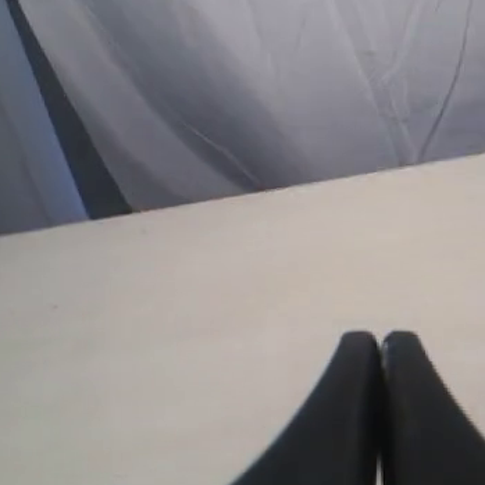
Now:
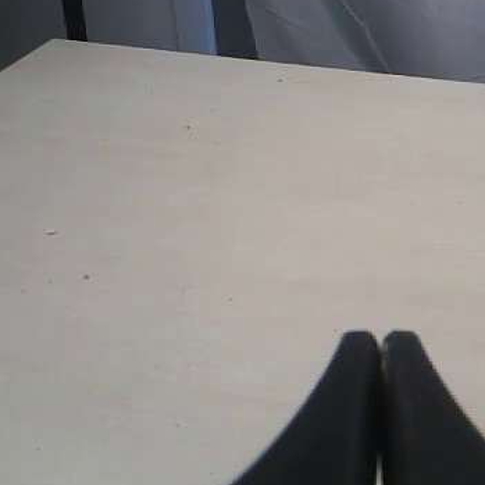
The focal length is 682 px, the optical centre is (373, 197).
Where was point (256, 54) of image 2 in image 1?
[126, 206]
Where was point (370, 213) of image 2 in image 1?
[250, 338]
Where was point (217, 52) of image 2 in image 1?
[85, 214]
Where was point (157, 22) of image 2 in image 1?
[20, 202]
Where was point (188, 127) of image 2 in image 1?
[57, 304]
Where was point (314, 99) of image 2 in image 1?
[182, 239]
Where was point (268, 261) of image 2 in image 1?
[155, 420]
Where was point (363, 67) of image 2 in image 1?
[233, 189]
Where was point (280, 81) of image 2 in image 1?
[145, 230]
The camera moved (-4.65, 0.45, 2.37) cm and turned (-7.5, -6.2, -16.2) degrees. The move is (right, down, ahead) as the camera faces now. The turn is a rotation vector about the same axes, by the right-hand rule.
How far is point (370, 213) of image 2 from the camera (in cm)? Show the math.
In image 1: (250, 338)
Lens distortion: small
With the camera's turn undone = (250, 338) rotated by (7.5, 6.2, 16.2) degrees = (305, 218)
Parallax in x = 305 - 370 = -65 px
Pixels from centre = 305 - 373 = -68 px
Depth = (focal length * move right - pixels from centre * move ahead) / parallax = (682 * (-4.65) - (-68) * 2.37) / (-65) = (-3171.3 - (-161.16)) / (-65) = -3010.14 / (-65) = 46.3 cm
